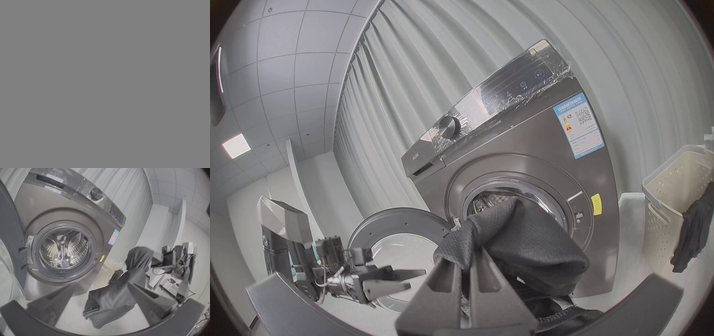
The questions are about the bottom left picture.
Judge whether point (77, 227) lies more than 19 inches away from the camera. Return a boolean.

False

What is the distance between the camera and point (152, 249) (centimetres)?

It's roughly 205.9 centimetres from the lens.

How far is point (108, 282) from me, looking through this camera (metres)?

Maybe 0.705 metres.

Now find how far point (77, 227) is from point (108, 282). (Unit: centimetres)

Around 66.6 centimetres.

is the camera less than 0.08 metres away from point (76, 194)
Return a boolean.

False

